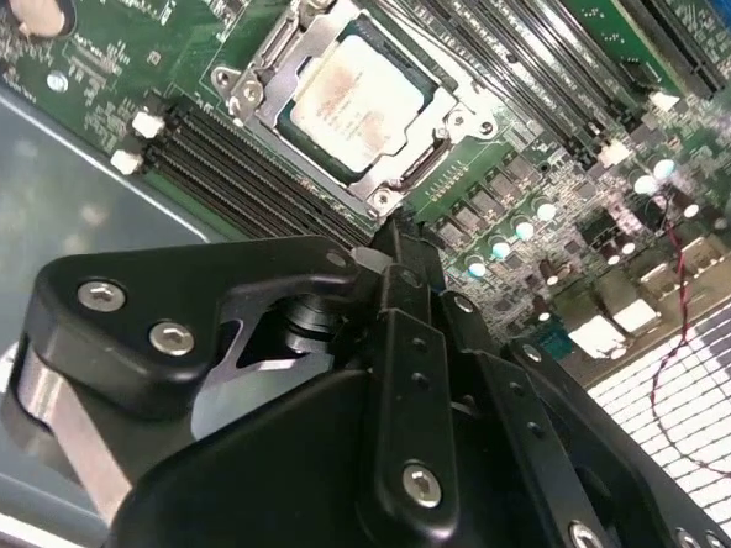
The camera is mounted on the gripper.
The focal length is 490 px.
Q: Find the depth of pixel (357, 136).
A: about 19.9 centimeters
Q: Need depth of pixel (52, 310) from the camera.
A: about 6.5 centimeters
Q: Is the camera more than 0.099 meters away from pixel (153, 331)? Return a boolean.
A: false
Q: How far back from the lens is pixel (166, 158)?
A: about 21.3 centimeters
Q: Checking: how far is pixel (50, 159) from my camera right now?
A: about 19.8 centimeters
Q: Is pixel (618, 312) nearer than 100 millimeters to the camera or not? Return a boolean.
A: false
